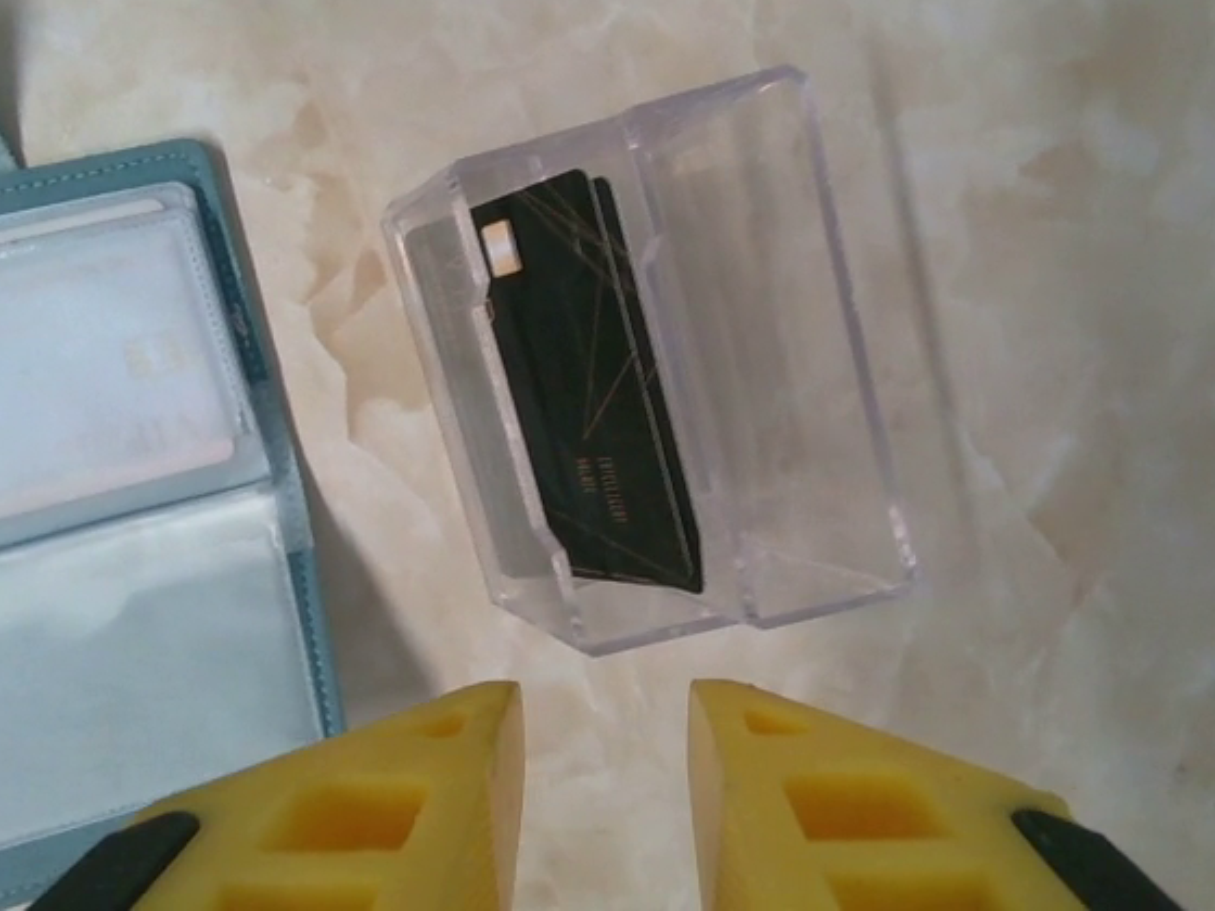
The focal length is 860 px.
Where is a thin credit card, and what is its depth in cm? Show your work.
Position in the image: (70, 378)
Edges: (31, 235), (79, 498)
Size in the image = √((79 - 31)² + (498 - 235)²) = 267 px
True size ≈ 5.9 cm
Depth = focal length × true size / size in the image = 860 × 5.9 / 267 = 19.0 cm
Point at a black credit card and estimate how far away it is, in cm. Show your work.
Position in the image: (576, 352)
Edges: (533, 185), (635, 582)
Size in the image = √((635 - 533)² + (582 - 185)²) = 410 px
True size ≈ 8.6 cm
Depth = focal length × true size / size in the image = 860 × 8.6 / 410 = 18.0 cm
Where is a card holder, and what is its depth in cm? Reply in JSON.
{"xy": [118, 638], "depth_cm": 19.0}
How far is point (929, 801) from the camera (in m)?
0.065
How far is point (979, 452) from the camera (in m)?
0.234
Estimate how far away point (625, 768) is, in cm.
22.9
